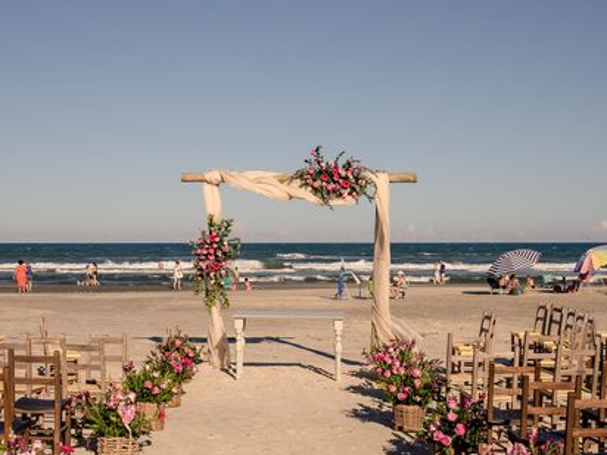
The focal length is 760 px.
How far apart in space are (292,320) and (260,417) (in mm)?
11317

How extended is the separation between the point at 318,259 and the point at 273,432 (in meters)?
63.0

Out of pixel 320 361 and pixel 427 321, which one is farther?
pixel 427 321

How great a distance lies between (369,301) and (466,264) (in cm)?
4321

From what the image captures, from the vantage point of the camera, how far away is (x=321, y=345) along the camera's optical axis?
16549 mm

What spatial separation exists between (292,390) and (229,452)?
344cm

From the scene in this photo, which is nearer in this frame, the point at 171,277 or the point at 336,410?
the point at 336,410

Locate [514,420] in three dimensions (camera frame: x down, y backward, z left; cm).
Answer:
(214, -835, -234)

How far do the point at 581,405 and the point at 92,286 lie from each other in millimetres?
34460

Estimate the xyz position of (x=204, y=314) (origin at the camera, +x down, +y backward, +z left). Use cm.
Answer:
(271, -2340, 309)

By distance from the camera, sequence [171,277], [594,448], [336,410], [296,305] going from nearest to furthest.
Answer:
1. [594,448]
2. [336,410]
3. [296,305]
4. [171,277]

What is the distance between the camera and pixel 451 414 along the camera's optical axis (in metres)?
7.38

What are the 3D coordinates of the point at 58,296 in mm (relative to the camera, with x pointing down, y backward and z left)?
(2753, -29848, 9726)

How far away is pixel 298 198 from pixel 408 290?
73.8 feet

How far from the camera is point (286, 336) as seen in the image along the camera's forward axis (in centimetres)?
1793

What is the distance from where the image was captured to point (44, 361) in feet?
24.4

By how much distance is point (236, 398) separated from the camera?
1117cm

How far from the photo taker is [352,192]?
42.6ft

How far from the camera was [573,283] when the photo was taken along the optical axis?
32603 mm

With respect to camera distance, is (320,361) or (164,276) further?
(164,276)

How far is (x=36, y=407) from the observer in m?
7.59

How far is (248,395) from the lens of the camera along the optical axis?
11.4 metres

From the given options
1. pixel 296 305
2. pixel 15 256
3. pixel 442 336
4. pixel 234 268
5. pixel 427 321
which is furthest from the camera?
pixel 15 256
